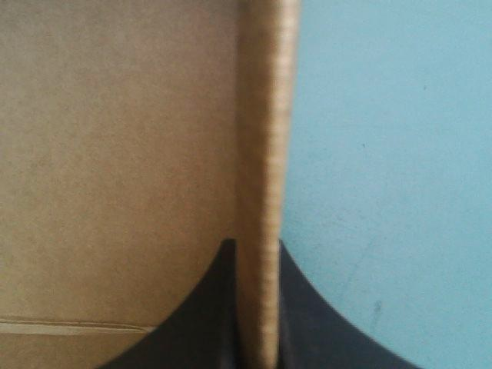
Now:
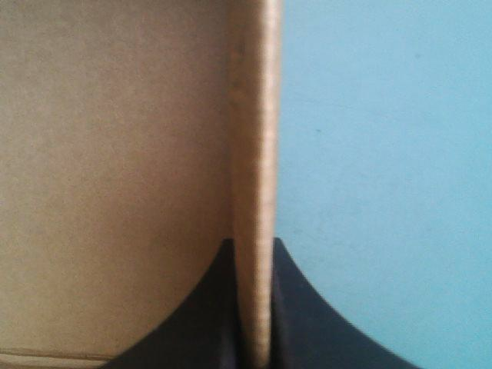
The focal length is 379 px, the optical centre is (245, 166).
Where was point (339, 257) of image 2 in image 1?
[404, 237]
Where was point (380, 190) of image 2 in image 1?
[429, 186]
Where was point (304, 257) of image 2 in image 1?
[377, 238]
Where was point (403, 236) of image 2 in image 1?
[454, 220]
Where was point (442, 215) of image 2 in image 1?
[483, 202]
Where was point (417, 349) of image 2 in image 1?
[483, 310]
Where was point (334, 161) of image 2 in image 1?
[389, 168]
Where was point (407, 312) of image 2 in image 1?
[469, 279]
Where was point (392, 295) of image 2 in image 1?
[453, 266]
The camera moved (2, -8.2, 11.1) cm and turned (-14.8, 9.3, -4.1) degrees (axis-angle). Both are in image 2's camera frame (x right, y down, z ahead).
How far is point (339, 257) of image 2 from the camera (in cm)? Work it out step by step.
Same point in image 1: (404, 237)
Lens distortion: small
With the camera's turn undone = (404, 237) rotated by (14.8, -9.3, 4.1) degrees = (332, 145)
Shift in y = 145 - 257 = -112 px
Pixels from centre = 145 - 166 = -21 px
Depth = (focal length * move down - pixels from centre * move ahead) / shift = (379 * (-8.2) - (-21) * 11.1) / (-112) = (-3107.8 - (-233.1)) / (-112) = -2874.7 / (-112) = 25.7 cm
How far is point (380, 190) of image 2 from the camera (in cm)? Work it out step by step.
Same point in image 1: (429, 186)
Lens distortion: small
With the camera's turn undone = (429, 186) rotated by (14.8, -9.3, 4.1) degrees = (362, 99)
Shift in y = 99 - 190 = -91 px
Pixels from centre = 99 - 166 = -67 px
Depth = (focal length * move down - pixels from centre * move ahead) / shift = (379 * (-8.2) - (-67) * 11.1) / (-91) = (-3107.8 - (-743.7)) / (-91) = -2364.1 / (-91) = 26.0 cm
